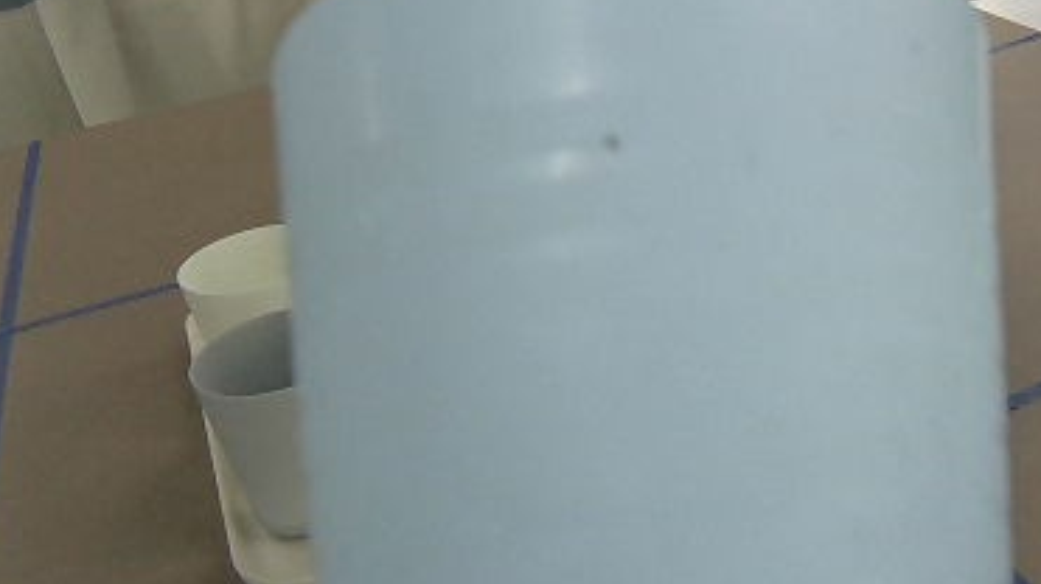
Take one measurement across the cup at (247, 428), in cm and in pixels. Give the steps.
Real span ≈ 8.5 cm
Edge pixels: (237, 325), (256, 515)
Apparent span = √((256 - 237)² + (515 - 325)²) = 191 px
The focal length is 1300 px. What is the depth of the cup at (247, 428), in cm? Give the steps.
Depth = focal length · real span / apparent span = 1300 · 8.5 / 191 = 57.9 cm
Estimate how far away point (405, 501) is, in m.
0.13
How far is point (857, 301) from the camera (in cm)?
13.3
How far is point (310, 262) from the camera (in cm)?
14.6
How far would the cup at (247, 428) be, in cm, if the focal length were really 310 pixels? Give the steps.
Depth = focal length · real span / apparent span = 310 · 8.5 / 191 = 13.8 cm
